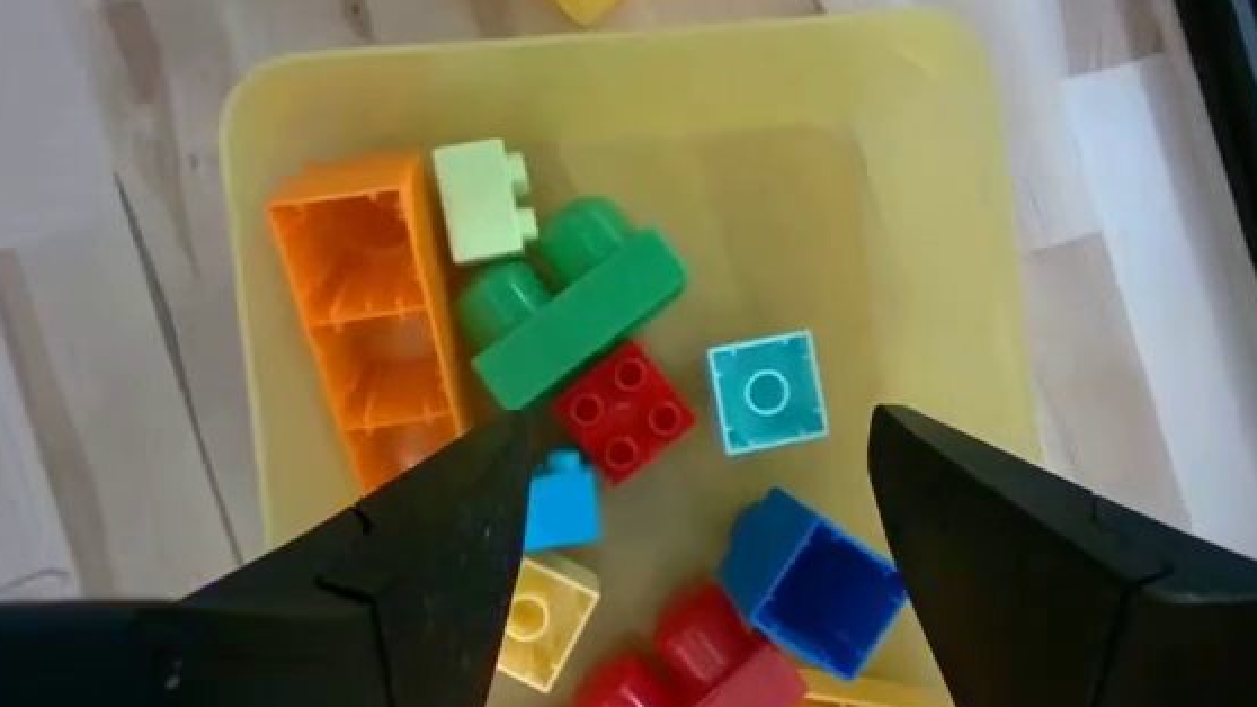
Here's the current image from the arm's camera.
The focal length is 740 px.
Is the green brick at (577, 311) over 0.9 cm across?
A. Yes
B. No
Answer: A. Yes
Quick one: in the image, is the long orange brick at (352, 309) right of the green brick at (577, 311) or left of it?
A. right
B. left
Answer: B. left
To get to the long orange brick at (352, 309), what vertical direction in the photo does the yellow tray at (949, 59) need to move in?
A. down
B. up
Answer: A. down
In the photo, is the long orange brick at (352, 309) further right or further left than the small red brick at (622, 406)?
A. left
B. right
Answer: A. left
which direction does the small red brick at (622, 406) need to be dragged to reach the yellow tray at (949, 59), right or left?
A. left
B. right
Answer: B. right
From the yellow tray at (949, 59), is the small red brick at (622, 406) down or up in the frame?
A. up
B. down
Answer: B. down
quick one: in the image, would the green brick at (577, 311) go down or up to get to the yellow tray at (949, 59)?
A. up
B. down
Answer: A. up
